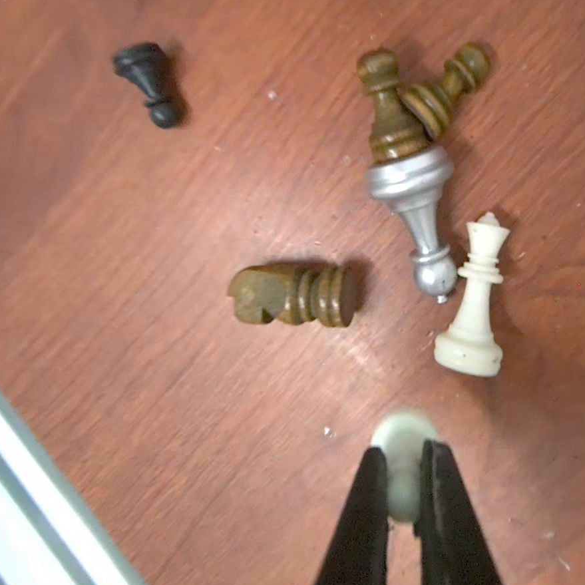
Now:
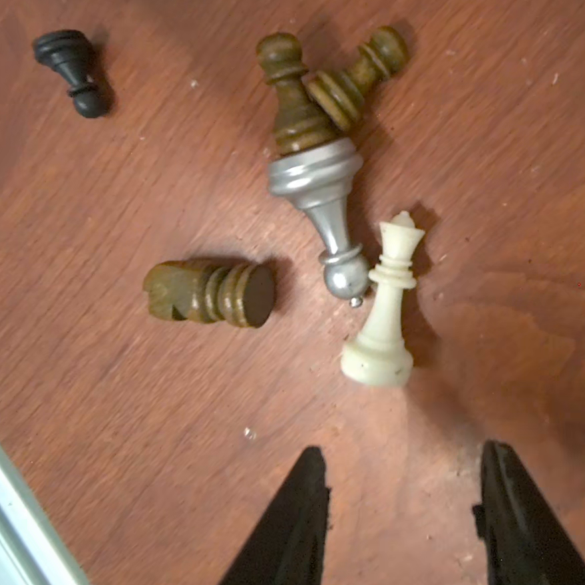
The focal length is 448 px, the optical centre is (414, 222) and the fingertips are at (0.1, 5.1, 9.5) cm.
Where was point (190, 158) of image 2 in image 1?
[268, 166]
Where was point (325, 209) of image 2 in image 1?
[419, 212]
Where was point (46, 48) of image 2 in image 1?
[126, 61]
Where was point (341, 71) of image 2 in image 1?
[434, 84]
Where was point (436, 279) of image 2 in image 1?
[516, 274]
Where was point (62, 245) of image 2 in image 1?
[128, 255]
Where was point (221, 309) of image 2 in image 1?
[314, 309]
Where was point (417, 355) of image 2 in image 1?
[502, 346]
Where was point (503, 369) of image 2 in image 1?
[580, 355]
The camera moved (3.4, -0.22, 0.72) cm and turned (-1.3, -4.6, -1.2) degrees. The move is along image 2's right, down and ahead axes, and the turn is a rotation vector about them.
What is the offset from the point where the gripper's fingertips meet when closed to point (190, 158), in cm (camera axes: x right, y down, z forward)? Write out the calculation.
Match in image 1: (268, 166)
Lens distortion: small
With the camera's turn undone = (268, 166) rotated by (1.3, 4.6, 1.2) degrees = (308, 154)
Parallax in x = 308 − 190 = 118 px
Pixels from centre = 308 − 414 = -106 px
Depth = (focal length × move right − pixels from centre × move ahead) ÷ parallax = (448 × 3.4 − (-106) × 0.72) ÷ 118 = (1523.2 − (-76.32)) ÷ 118 = 1599.52 ÷ 118 = 13.6 cm
Right of the camera = (x − centre x) × depth ÷ focal length = (190 − 414) × 13.6 ÷ 448 = -6.8 cm
Down from the camera = (y − centre y) × depth ÷ focal length = (158 − 222) × 13.6 ÷ 448 = -1.9 cm
Offset = (right, down, depth) − fingertips = (-6.8, -1.9, 13.6) − (0.1, 5.1, 9.5) = (-6.9, -7.0, 4.1) cm
Is that point where the fingertips would close? no
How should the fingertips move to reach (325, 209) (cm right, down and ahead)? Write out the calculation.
Match in image 1: (419, 212)
Lens distortion: small
With the camera's turn undone = (419, 212) rotated by (1.3, 4.6, 1.2) degrees = (455, 202)
Parallax in x = 455 − 325 = 130 px
Pixels from centre = 455 − 414 = 41 px
Depth = (focal length × move right − pixels from centre × move ahead) ÷ parallax = (448 × 3.4 − 41 × 0.72) ÷ 130 = (1523.2 − 29.52) ÷ 130 = 1493.68 ÷ 130 = 11.5 cm
Right of the camera = (x − centre x) × depth ÷ focal length = (325 − 414) × 11.5 ÷ 448 = -2.3 cm
Down from the camera = (y − centre y) × depth ÷ focal length = (209 − 222) × 11.5 ÷ 448 = -0.3 cm
Offset = (right, down, depth) − fingertips = (-2.3, -0.3, 11.5) − (0.1, 5.1, 9.5) = (-2.4, -5.4, 2.0) cm
Is that point where the fingertips would close? no
